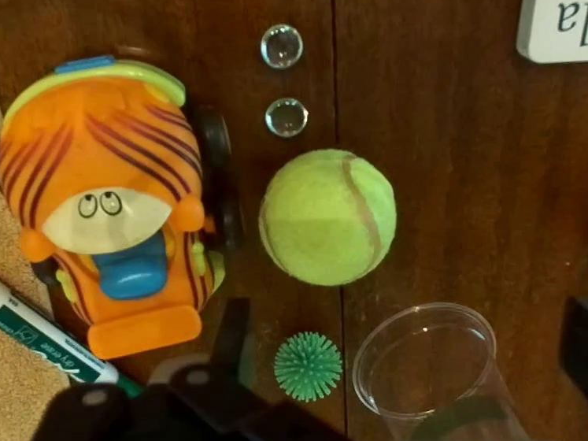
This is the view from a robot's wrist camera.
* **the point at (582, 1) or the spiky ball seen at (308, 367) in front:** the point at (582, 1)
* **estimated depth of the car seen at (101, 142):** 8.4 inches
* **the point at (406, 372) distance from lens:** 14.3 inches
* **camera proximity the point at (203, 381) vs the cup seen at (464, 414):** the point at (203, 381)
